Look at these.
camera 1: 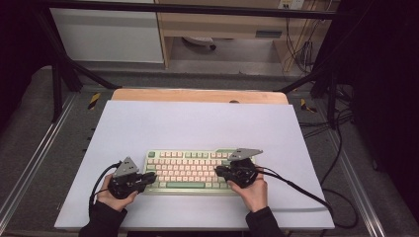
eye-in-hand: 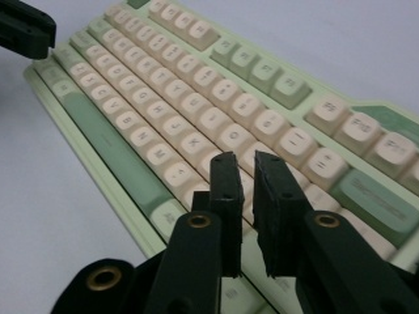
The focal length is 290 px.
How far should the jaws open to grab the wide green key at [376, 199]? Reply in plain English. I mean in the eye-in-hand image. The wide green key at [376, 199]: about 1.8 centimeters.
